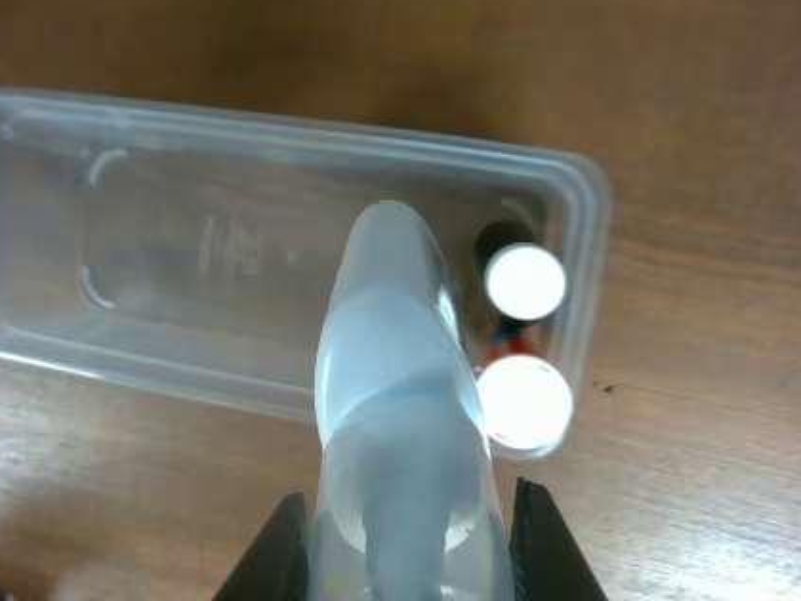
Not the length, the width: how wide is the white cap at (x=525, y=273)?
About 3.0cm, judging by the image.
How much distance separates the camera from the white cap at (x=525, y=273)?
I'd estimate 24.4cm.
